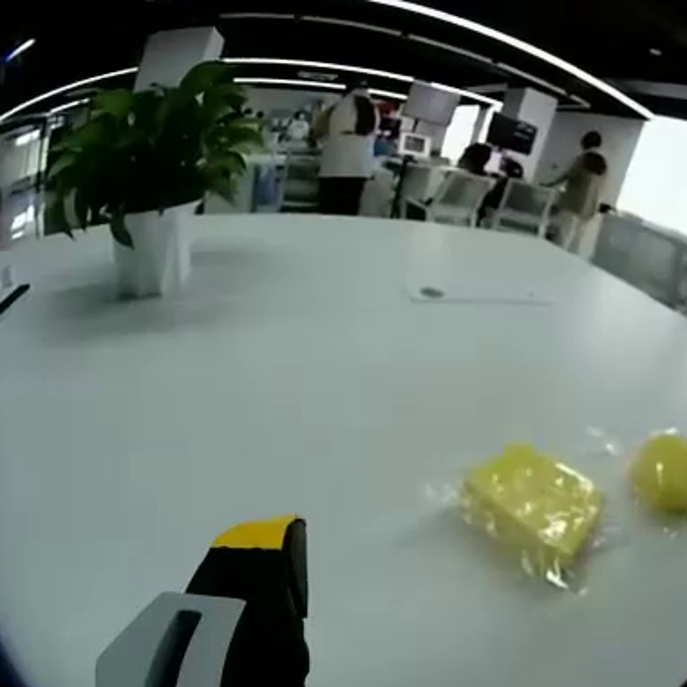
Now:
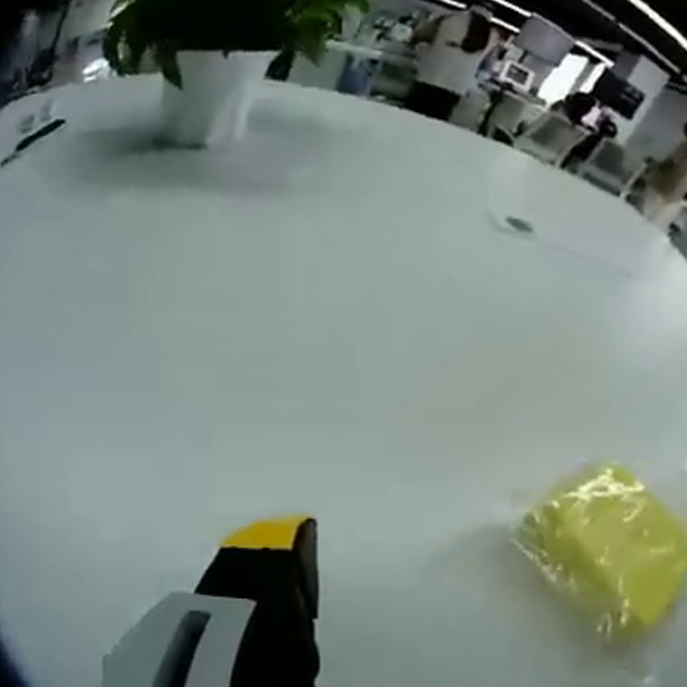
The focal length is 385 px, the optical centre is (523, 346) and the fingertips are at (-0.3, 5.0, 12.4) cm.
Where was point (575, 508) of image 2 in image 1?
[491, 480]
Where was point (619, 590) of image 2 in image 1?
[537, 532]
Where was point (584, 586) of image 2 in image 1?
[509, 532]
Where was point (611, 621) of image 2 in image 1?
[528, 555]
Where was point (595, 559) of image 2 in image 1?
[512, 512]
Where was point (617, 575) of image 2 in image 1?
[533, 521]
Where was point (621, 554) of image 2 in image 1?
[535, 505]
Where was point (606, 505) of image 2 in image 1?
[517, 472]
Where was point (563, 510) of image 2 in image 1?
[481, 484]
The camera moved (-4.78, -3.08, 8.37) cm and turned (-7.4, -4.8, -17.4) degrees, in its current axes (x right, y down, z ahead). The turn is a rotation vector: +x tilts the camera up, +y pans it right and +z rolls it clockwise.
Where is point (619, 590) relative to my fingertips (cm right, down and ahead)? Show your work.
Same point in image 1: (537, 532)
Lens distortion: too large to triangulate
Depth ≈ 15.4 cm
Right of the camera ≈ 4.6 cm
Down from the camera ≈ 11.7 cm
From the fingertips = (right, down, depth) − fingertips = (4.6, 11.7, 15.4) − (-0.3, 5.0, 12.4) = (4.9, 6.7, 3.0) cm
If I closed now, would that point be between the fingertips? no
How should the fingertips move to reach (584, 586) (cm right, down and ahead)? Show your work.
Same point in image 1: (509, 532)
Lens distortion: too large to triangulate
Depth ≈ 15.4 cm
Right of the camera ≈ 2.9 cm
Down from the camera ≈ 11.3 cm
From the fingertips = (right, down, depth) − fingertips = (2.9, 11.3, 15.4) − (-0.3, 5.0, 12.4) = (3.2, 6.3, 3.0) cm
If I closed now, would that point be between the fingertips? no
